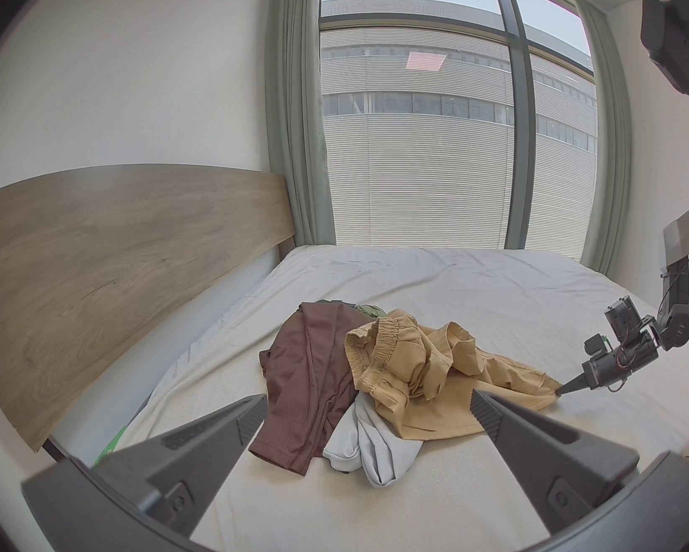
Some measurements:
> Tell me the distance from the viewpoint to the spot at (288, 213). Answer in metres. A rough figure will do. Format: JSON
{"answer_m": 1.33}
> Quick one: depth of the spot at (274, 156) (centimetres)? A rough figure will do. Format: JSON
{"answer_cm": 125}
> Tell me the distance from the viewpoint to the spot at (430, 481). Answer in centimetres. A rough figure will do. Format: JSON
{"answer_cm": 21}
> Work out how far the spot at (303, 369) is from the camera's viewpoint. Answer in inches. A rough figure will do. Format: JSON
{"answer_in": 15}
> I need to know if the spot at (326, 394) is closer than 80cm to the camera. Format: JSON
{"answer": true}
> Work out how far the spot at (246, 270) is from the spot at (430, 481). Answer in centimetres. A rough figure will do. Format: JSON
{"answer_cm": 96}
